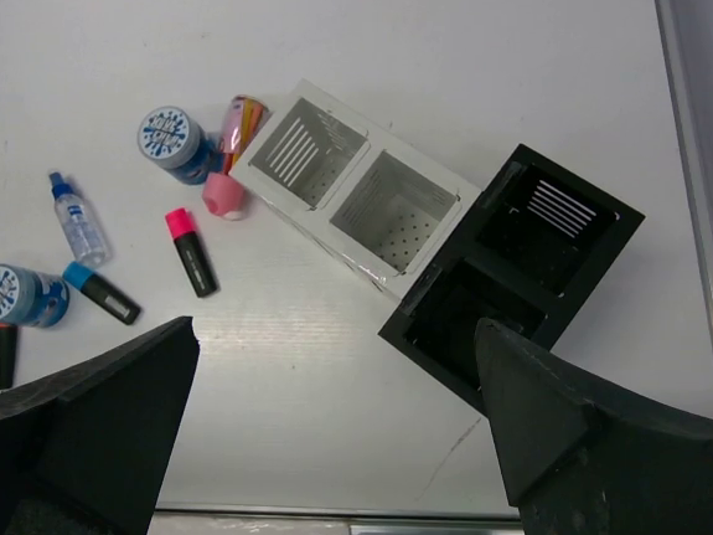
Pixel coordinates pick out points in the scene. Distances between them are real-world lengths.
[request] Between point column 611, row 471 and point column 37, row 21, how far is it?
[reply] Estimated: 0.847 metres.
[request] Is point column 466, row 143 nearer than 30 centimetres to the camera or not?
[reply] Nope
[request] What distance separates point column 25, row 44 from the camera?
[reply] It's about 0.659 metres away.
